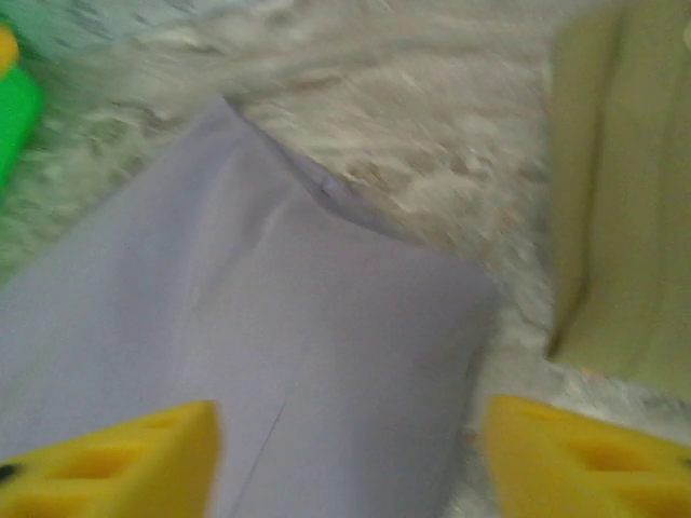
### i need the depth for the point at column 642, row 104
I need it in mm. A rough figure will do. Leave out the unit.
182

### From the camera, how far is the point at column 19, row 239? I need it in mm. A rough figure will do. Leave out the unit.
408

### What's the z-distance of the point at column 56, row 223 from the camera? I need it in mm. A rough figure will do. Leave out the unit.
397

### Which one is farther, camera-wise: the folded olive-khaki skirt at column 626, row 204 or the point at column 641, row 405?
point at column 641, row 405

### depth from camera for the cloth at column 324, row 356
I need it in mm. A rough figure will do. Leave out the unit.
259

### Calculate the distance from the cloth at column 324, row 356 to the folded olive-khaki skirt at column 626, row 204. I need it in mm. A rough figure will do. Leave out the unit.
176

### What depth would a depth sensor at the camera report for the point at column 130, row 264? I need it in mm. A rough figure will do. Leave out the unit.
344

